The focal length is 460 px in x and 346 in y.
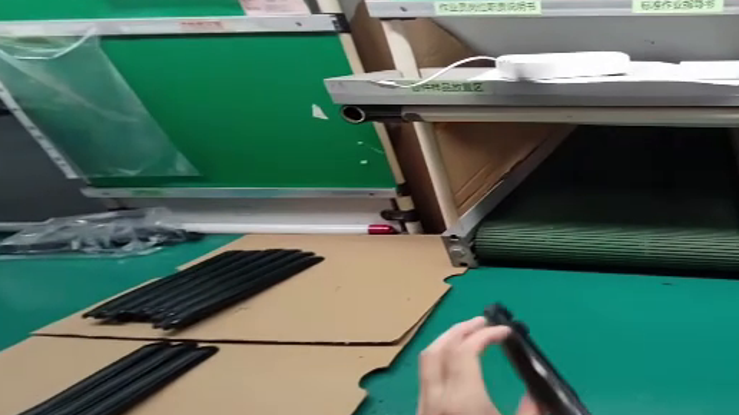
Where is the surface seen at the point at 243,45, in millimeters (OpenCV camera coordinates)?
(-154, -311, 898)

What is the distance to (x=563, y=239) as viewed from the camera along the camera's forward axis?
24.89 inches

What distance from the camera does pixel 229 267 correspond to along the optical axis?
95.9 centimetres

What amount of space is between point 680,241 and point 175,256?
0.98 m

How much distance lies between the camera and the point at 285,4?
0.81 meters

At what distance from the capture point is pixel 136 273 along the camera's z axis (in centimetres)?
117.8

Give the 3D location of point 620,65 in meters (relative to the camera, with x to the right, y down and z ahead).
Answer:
(0.260, -0.222, 0.486)

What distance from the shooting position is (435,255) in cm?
82.3

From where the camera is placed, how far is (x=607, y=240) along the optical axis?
58.5 centimetres

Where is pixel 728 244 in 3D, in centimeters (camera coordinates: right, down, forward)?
(45.0, 5.6, 49.2)

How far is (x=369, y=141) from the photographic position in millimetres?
891

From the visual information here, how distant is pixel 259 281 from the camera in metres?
0.88

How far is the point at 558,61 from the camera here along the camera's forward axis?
0.50 meters
